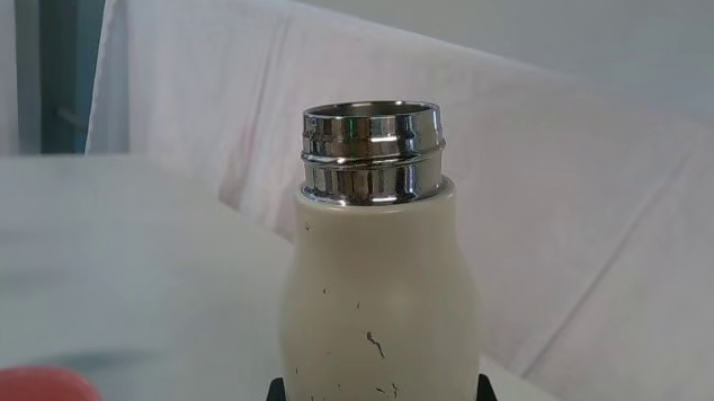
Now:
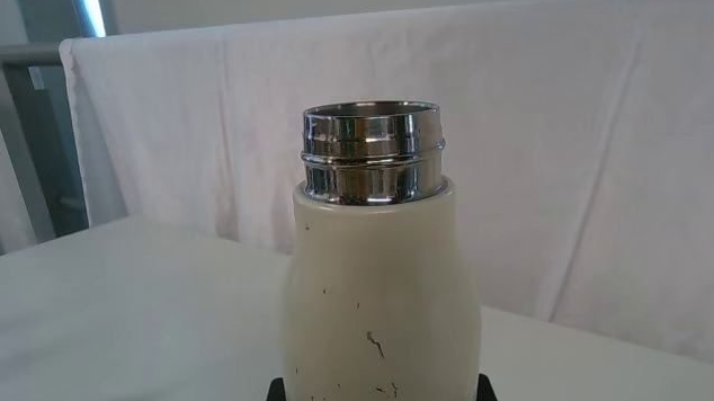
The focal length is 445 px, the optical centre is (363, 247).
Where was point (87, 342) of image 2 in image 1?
[83, 279]
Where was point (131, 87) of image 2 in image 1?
[174, 25]
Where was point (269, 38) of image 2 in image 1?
[335, 29]
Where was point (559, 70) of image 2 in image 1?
[604, 155]
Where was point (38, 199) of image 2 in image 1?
[34, 102]
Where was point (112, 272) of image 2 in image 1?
[113, 209]
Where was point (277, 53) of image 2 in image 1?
[339, 46]
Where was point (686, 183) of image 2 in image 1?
[683, 290]
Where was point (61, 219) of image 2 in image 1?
[52, 130]
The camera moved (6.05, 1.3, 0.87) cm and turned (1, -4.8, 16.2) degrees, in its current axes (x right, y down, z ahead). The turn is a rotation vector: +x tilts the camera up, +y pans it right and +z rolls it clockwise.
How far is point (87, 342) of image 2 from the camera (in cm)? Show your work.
Match in image 1: (83, 279)
Lens distortion: small
With the camera's turn undone = (83, 279) rotated by (-1, 4.8, -16.2) degrees = (151, 354)
Parallax in x = 151 - 87 = 64 px
Pixels from centre = 151 - 363 = -212 px
Depth = (focal length * move right - pixels from centre * move ahead) / parallax = (445 * 6.05 - (-212) * 0.87) / 64 = (2692.25 - (-184.44)) / 64 = 2876.69 / 64 = 44.9 cm
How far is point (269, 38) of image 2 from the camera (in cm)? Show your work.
Match in image 1: (335, 29)
Lens distortion: small
With the camera's turn undone = (335, 29) rotated by (-1, 4.8, -16.2) degrees = (314, 51)
Parallax in x = 314 - 269 = 45 px
Pixels from centre = 314 - 363 = -49 px
Depth = (focal length * move right - pixels from centre * move ahead) / parallax = (445 * 6.05 - (-49) * 0.87) / 45 = (2692.25 - (-42.63)) / 45 = 2734.88 / 45 = 60.8 cm
